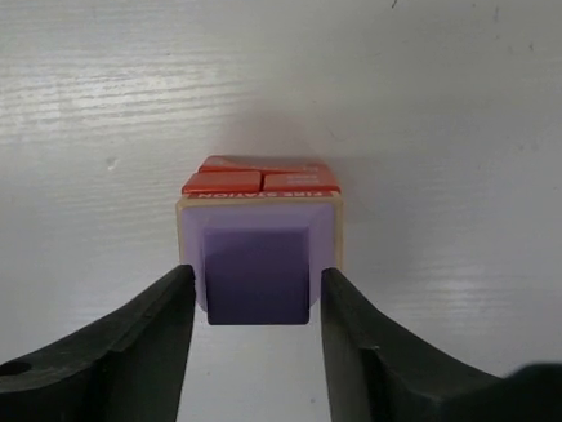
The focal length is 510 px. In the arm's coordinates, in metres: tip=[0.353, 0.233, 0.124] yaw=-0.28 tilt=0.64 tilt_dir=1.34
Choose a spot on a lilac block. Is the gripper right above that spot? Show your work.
Lilac block: at (257, 257)
Going straight down, the gripper lands at: (255, 279)
Error right in the picture ≈ 0.001 m
Error up in the picture ≈ 0.009 m
Picture right, in the arm's axes = (cos(yaw), sin(yaw)) = (cos(-0.28), sin(-0.28)) = (0.961, -0.276)
Picture up, in the arm's axes = (-sin(yaw), cos(yaw)) = (0.276, 0.961)
Move = error right * picture right + error up * picture up = 0.001 * (0.961, -0.276) + 0.009 * (0.276, 0.961) = (0.003, 0.008) m
New position = tip + move = (0.353, 0.233) + (0.003, 0.008) = (0.356, 0.241) m
Length of the move = sqrt(0.003^2 + 0.008^2) = 0.009 m
Lined up (within 0.02 m)? 0.009 < 0.02, so yes
